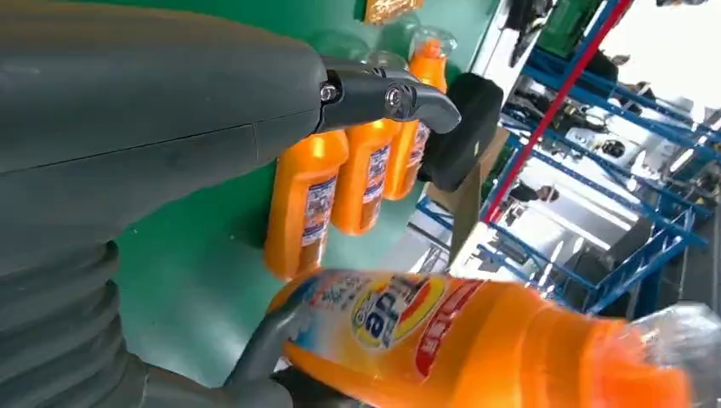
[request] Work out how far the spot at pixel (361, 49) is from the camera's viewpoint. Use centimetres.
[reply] 44.7
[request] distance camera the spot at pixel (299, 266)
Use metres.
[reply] 0.477
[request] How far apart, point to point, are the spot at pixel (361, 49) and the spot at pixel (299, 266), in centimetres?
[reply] 28.5
